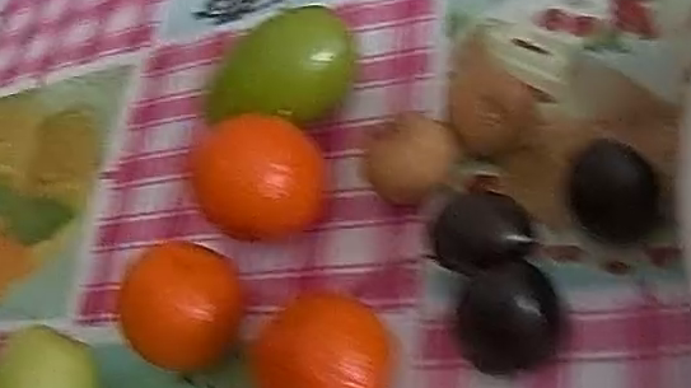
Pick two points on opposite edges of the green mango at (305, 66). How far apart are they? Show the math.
True size ~ 4.4 cm
Opposite edges: (219, 63), (356, 69)
Size in pixels = sqrt((356 - 219)**2 + (69 - 63)**2) = 137 px
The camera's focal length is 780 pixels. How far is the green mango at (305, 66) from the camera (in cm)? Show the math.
Distance from the camera = focal length * true size / size in pixels = 780 * 4.4 / 137 = 25.1 cm
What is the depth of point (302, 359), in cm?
18.8
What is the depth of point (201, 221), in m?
0.254
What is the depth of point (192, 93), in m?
0.284
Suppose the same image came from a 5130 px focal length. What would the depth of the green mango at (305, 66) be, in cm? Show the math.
Distance from the camera = focal length * true size / size in pixels = 5130 * 4.4 / 137 = 164.8 cm
